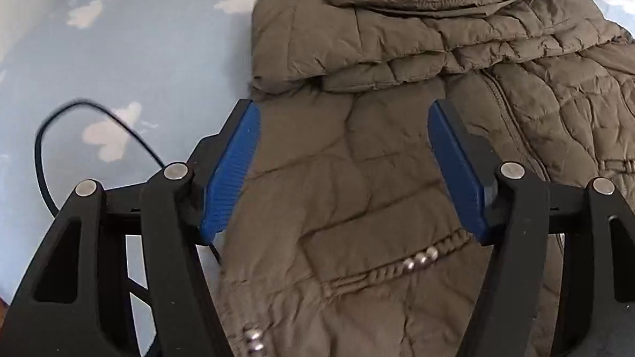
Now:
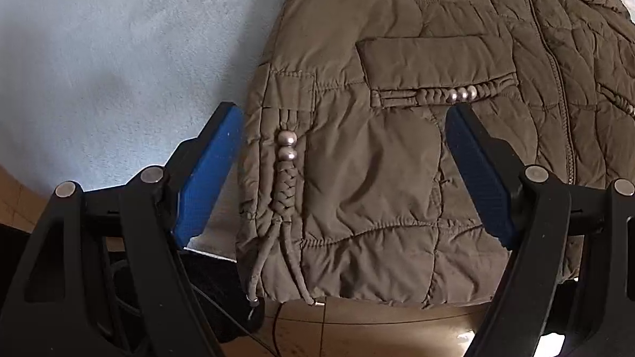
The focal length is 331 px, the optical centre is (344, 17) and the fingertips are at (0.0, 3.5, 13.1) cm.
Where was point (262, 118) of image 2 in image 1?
[228, 321]
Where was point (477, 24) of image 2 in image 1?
[433, 169]
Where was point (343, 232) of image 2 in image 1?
out of view
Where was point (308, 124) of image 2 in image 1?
[268, 322]
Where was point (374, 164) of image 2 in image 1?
[333, 347]
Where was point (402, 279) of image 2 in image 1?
out of view
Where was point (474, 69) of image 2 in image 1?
[431, 228]
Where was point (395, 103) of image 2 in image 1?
[346, 290]
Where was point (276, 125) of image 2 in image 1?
[240, 326]
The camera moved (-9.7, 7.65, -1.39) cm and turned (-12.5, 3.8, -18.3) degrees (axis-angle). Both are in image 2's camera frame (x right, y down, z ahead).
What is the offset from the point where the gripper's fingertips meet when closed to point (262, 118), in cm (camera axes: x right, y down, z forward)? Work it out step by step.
In image 1: (228, 321)
Lens distortion: too large to triangulate
Depth ≈ 19.0 cm
Right of the camera ≈ -5.0 cm
Down from the camera ≈ 6.1 cm
From the fingertips = (right, down, depth) − fingertips = (-5.0, 6.1, 19.0) − (0.0, 3.5, 13.1) = (-5.0, 2.6, 5.9) cm
Would closing now pinch that exact spot? no
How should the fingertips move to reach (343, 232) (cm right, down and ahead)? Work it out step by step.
In image 1: out of view, so can't triangulate
Depth ≈ 16.9 cm
Right of the camera ≈ -0.1 cm
Down from the camera ≈ 12.9 cm
From the fingertips = (right, down, depth) − fingertips = (-0.1, 12.9, 16.9) − (0.0, 3.5, 13.1) = (-0.1, 9.4, 3.8) cm
Would closing now pinch that exact spot? no
